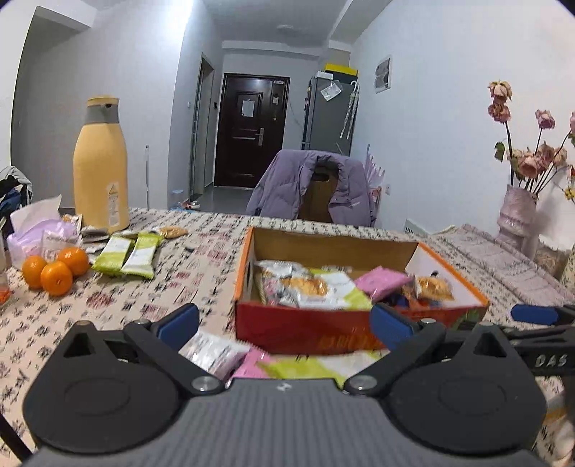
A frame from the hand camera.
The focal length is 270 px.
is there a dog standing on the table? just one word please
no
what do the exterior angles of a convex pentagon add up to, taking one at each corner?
they add up to 360 degrees.
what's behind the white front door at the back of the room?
the door is dark brown, and it's closed
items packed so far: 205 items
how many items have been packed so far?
205 items
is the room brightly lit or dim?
fairly bright, with even light
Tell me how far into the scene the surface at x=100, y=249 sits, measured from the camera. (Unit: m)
0.40
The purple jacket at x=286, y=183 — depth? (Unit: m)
1.24
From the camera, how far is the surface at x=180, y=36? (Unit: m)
2.01
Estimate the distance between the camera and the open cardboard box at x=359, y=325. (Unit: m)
0.26
